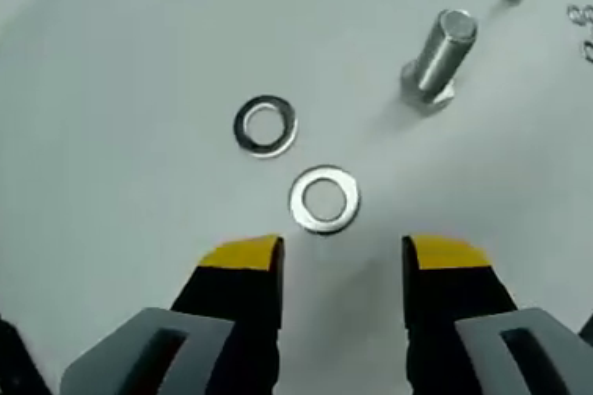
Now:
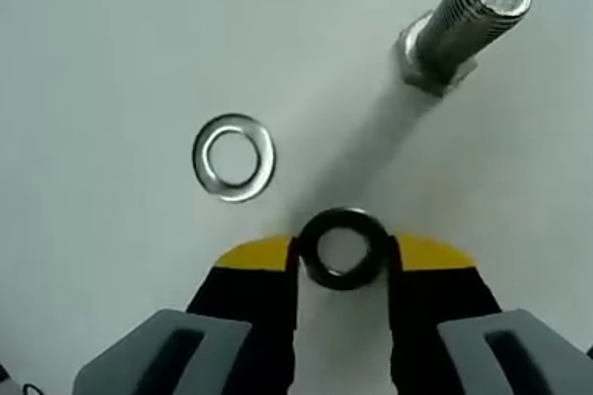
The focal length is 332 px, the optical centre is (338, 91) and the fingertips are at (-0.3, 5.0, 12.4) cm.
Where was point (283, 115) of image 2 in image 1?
[307, 104]
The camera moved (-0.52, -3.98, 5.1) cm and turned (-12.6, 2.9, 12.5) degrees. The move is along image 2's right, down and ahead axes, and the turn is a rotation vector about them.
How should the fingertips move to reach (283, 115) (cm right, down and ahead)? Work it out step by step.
In image 1: (307, 104)
Lens distortion: small
With the camera's turn undone = (307, 104) rotated by (12.6, -2.9, -12.5) degrees = (285, 39)
Shift in y = 39 - 115 = -76 px
Pixels from centre = 39 - 91 = -52 px
Depth = (focal length * move down - pixels from centre * move ahead) / shift = (332 * (-3.98) - (-52) * 5.1) / (-76) = (-1321.36 - (-265.2)) / (-76) = -1056.16 / (-76) = 13.9 cm
Right of the camera = (x - centre x) * depth / focal length = (283 - 338) * 13.9 / 332 = -2.3 cm
Down from the camera = (y - centre y) * depth / focal length = (115 - 91) * 13.9 / 332 = 1.0 cm
Offset = (right, down, depth) - fingertips = (-2.3, 1.0, 13.9) - (-0.3, 5.0, 12.4) = (-2.0, -4.0, 1.5) cm
Between the fingers? no
